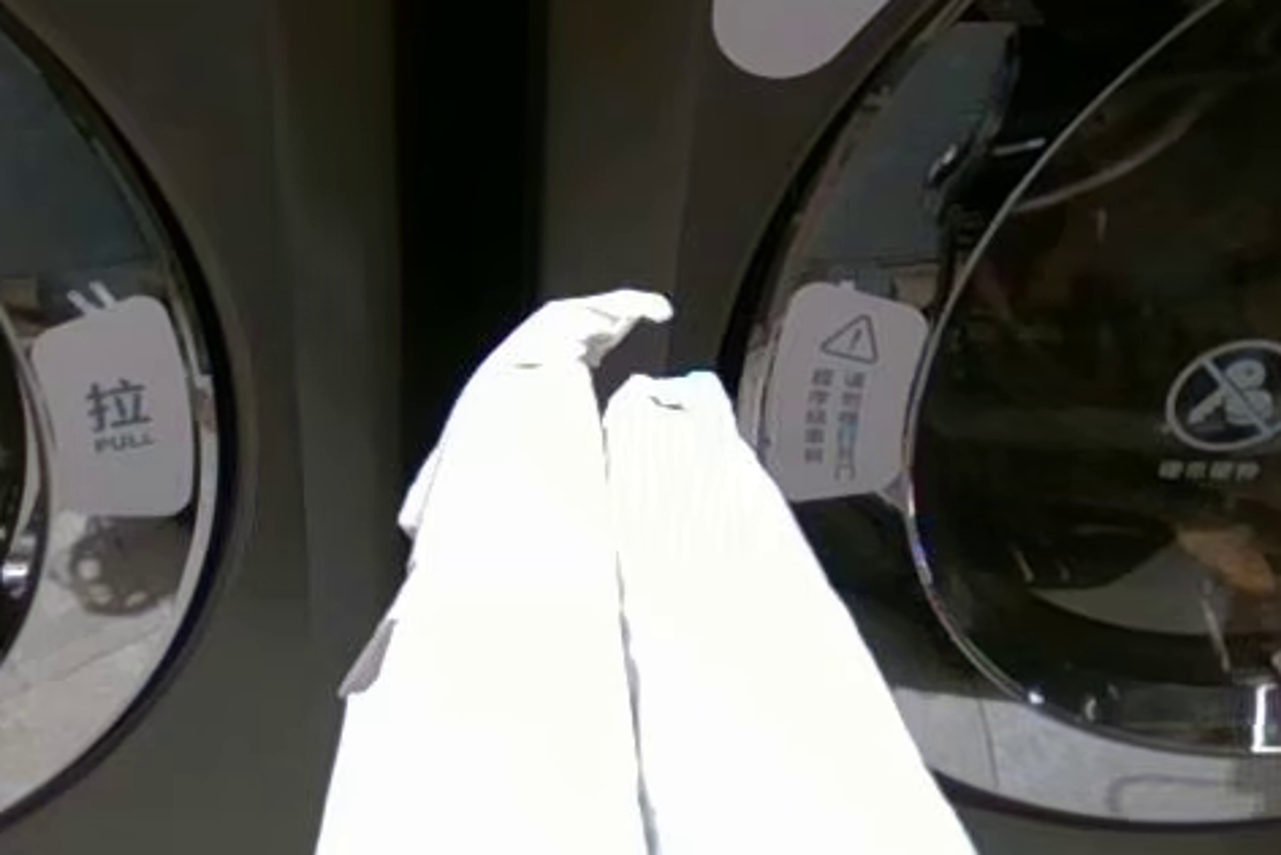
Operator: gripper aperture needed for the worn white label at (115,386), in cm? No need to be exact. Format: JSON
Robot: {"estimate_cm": 5}
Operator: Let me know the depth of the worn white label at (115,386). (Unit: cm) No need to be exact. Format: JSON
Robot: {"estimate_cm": 67}
